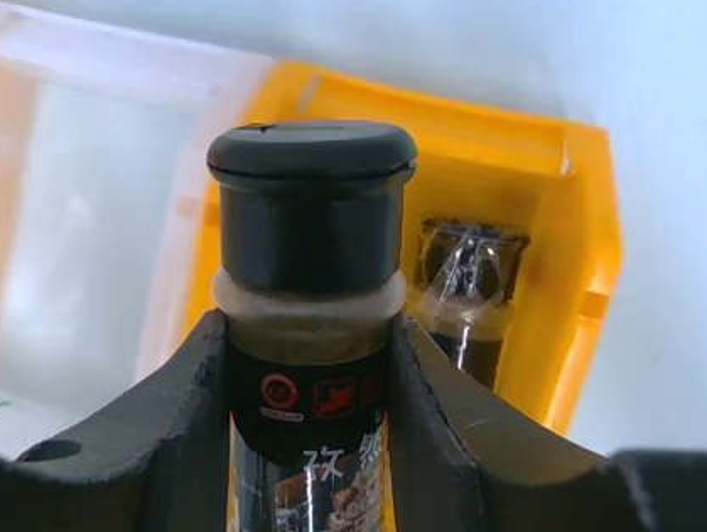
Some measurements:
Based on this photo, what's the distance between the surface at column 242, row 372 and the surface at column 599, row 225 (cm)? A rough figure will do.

12 centimeters

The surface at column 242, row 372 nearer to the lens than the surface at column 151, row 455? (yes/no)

no

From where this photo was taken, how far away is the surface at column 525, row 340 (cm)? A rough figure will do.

Around 23 centimeters.

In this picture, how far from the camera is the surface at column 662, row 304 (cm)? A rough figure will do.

26 centimeters or so.

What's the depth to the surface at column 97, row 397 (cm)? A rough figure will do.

It's roughly 29 centimeters from the lens.

